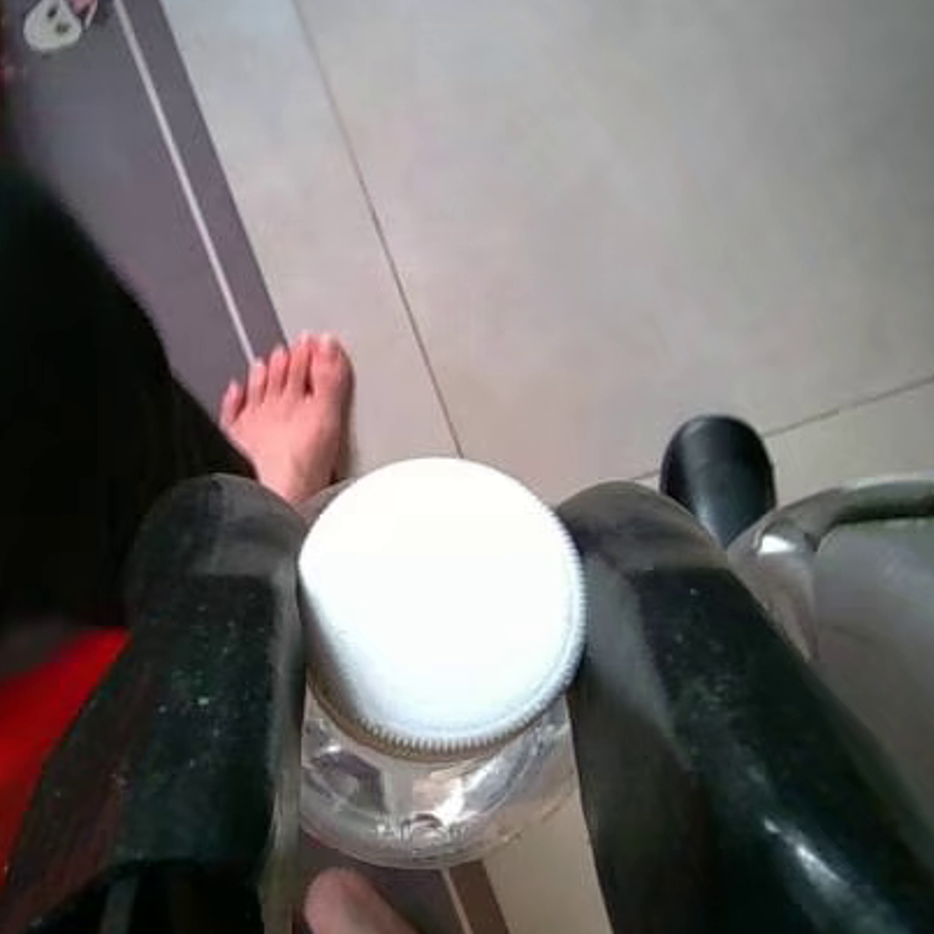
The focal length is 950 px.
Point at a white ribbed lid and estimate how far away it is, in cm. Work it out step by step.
Pixel: (441, 580)
Edge pixels: (427, 461), (459, 748)
Apparent size = sqrt((459 - 427)^2 + (748 - 461)^2) = 289 px
Actual size ≈ 2.7 cm
Depth = focal length * actual size / apparent size = 950 * 2.7 / 289 = 8.9 cm
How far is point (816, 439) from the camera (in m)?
0.634
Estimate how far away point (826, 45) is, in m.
0.618
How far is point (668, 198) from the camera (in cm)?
64.2
